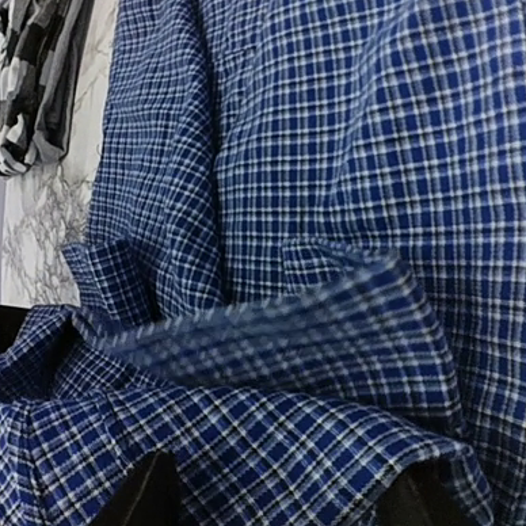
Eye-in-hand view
- Along the gripper's pointing direction, how far is the fingertip plane from the plaid cloth seen at (42, 21)? Roughly is fine.
- 37 centimeters from the fingertips.
- In the gripper frame, how far must I translate up or down so I'm aligned with the plaid cloth seen at (42, 21)? Roughly is fine.
- That's 10 centimeters up, gripper frame.
- can u tell if the plaid cloth seen at (42, 21) is left or right of gripper
- For the plaid cloth seen at (42, 21), it's left.
